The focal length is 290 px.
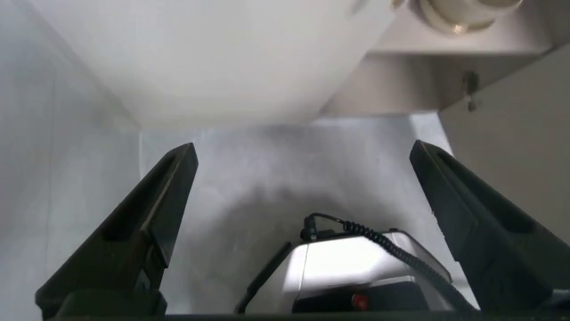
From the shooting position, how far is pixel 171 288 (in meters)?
0.697

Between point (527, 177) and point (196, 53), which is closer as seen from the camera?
point (196, 53)

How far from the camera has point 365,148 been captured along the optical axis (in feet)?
2.881

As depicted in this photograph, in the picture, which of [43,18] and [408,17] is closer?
[43,18]

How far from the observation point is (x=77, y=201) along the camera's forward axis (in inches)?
17.26

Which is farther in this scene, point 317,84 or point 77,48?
point 317,84

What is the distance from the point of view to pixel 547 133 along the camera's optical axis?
562 millimetres

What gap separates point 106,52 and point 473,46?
1.810ft

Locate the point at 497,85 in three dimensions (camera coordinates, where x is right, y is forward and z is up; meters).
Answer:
(0.467, 0.631, 0.170)

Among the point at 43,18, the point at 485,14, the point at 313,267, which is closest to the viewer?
the point at 43,18

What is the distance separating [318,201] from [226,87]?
450 millimetres

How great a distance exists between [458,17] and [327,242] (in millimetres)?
436

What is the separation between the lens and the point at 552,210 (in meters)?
0.587

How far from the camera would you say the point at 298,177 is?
2.675 feet

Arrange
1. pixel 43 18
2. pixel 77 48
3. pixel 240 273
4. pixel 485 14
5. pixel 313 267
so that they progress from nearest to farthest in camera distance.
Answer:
pixel 43 18 → pixel 77 48 → pixel 485 14 → pixel 313 267 → pixel 240 273

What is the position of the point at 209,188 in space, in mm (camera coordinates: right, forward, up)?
(-193, 759, -67)

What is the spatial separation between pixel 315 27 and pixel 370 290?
1.559ft

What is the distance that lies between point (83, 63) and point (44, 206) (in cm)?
18.3

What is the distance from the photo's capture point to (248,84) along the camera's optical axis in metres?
0.470

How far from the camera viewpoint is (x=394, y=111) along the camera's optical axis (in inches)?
30.32

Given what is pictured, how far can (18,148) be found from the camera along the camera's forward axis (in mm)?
317

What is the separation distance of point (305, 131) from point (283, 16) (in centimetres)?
53.8

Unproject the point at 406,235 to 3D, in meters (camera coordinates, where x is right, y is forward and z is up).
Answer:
(0.244, 0.577, -0.145)
